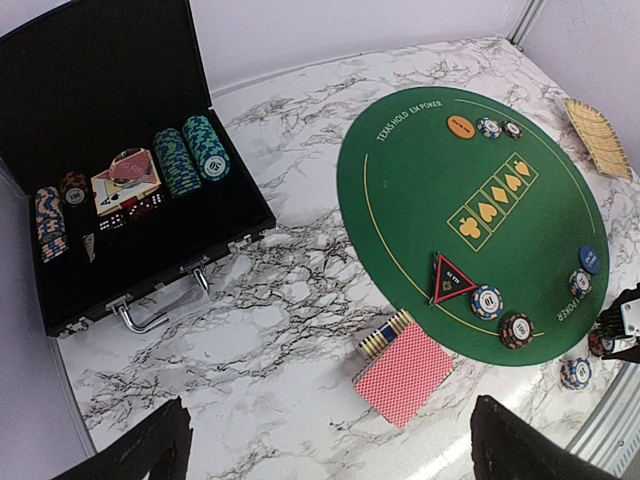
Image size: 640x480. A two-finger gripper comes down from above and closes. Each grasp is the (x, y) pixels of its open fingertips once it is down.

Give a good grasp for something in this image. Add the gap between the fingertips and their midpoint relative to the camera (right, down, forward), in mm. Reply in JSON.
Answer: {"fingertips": [[460, 308], [470, 276]], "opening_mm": 45, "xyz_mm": [168, 55, 380]}

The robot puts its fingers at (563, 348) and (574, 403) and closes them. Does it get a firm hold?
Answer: Yes

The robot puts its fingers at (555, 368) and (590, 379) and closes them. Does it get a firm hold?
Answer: Yes

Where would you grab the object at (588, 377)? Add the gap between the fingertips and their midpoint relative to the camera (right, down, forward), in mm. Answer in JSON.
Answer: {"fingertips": [[571, 353], [575, 397]], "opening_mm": 61, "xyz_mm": [328, 170, 341]}

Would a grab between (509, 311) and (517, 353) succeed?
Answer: Yes

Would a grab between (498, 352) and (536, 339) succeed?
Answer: No

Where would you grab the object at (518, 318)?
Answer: [[507, 309], [521, 355]]

